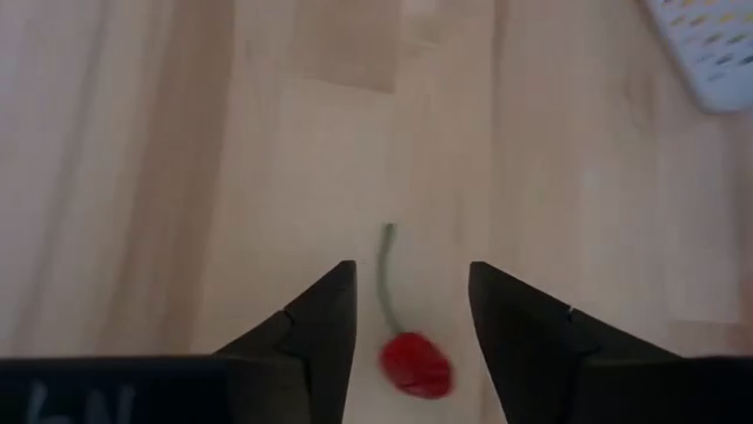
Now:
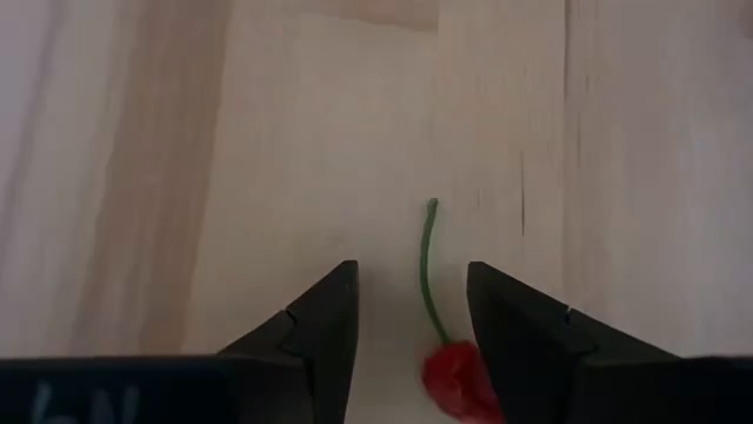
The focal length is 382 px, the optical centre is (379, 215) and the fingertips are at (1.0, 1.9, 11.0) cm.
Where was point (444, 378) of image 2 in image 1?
[397, 361]
